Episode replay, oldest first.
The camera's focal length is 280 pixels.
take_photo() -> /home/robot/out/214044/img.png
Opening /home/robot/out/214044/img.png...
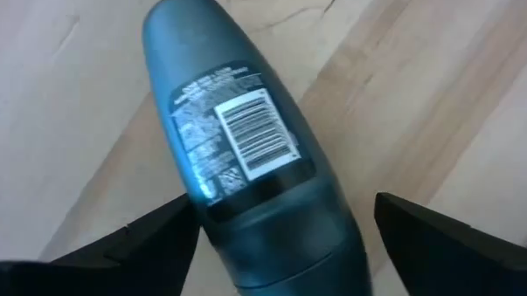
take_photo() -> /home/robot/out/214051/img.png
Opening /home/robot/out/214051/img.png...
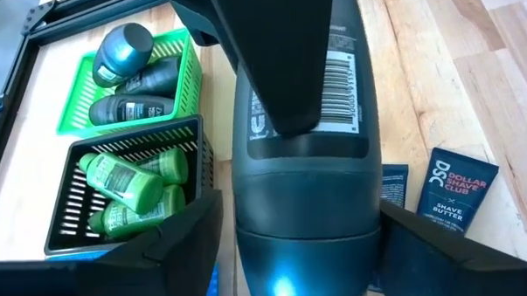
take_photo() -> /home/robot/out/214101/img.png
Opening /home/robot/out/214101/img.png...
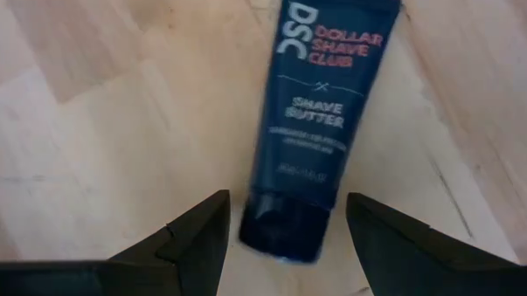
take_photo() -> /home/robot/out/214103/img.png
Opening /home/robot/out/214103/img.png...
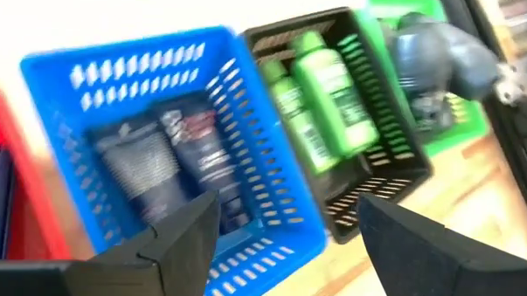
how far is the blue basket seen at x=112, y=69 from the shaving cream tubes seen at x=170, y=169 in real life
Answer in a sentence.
The straight-line distance between the shaving cream tubes seen at x=170, y=169 and the blue basket seen at x=112, y=69 is 2.7 inches.

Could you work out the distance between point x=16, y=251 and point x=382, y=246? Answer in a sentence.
The distance separating point x=16, y=251 and point x=382, y=246 is roughly 7.1 inches.

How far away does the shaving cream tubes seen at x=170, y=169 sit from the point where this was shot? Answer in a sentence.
From where the picture was taken, the shaving cream tubes seen at x=170, y=169 are about 7.2 inches away.

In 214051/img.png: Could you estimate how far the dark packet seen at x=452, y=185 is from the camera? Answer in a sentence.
The distance between the lens and the dark packet seen at x=452, y=185 is 8.4 inches.

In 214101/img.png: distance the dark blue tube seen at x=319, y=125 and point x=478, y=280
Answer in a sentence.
From the dark blue tube seen at x=319, y=125 to point x=478, y=280 it is 2.2 inches.

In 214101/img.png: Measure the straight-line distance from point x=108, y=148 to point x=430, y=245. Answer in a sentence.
The estimated distance from point x=430, y=245 to point x=108, y=148 is 4.5 inches.

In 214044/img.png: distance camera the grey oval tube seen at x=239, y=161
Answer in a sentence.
Looking through the camera, the grey oval tube seen at x=239, y=161 is about 2.7 inches away.

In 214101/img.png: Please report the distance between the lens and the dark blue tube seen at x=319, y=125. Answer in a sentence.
The dark blue tube seen at x=319, y=125 lies at roughly 3.6 inches from the camera.

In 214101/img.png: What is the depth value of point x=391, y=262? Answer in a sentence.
The camera is separated from point x=391, y=262 by 3.0 inches.

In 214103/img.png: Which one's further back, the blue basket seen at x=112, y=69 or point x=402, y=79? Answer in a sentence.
As for the blue basket seen at x=112, y=69 and point x=402, y=79, the farther away is point x=402, y=79.

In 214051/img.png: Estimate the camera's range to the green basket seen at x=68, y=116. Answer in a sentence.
From where the picture was taken, the green basket seen at x=68, y=116 is about 12.3 inches away.

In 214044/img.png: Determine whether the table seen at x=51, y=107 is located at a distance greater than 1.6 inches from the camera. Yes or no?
yes

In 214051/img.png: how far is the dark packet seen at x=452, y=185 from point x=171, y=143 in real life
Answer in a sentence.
The 3D distance between point x=171, y=143 and the dark packet seen at x=452, y=185 comes to 9.9 inches.

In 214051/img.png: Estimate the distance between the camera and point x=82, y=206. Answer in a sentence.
The camera sees point x=82, y=206 at a depth of 11.2 inches.

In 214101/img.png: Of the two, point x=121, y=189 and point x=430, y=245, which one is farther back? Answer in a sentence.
Looking at point x=121, y=189 and point x=430, y=245, the one further back is point x=121, y=189.

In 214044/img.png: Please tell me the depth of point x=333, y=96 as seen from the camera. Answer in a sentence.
Looking through the camera, point x=333, y=96 is about 4.1 inches away.

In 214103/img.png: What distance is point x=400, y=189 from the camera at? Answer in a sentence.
Point x=400, y=189 sits 8.8 inches from the camera.

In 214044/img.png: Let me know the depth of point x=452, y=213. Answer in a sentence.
Point x=452, y=213 lies at roughly 4.9 inches from the camera.

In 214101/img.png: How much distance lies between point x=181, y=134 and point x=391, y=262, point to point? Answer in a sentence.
Going straight from point x=181, y=134 to point x=391, y=262 covers 3.3 inches.

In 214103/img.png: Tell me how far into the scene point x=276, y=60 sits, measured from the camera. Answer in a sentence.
The camera's distance to point x=276, y=60 comes out to 8.9 inches.

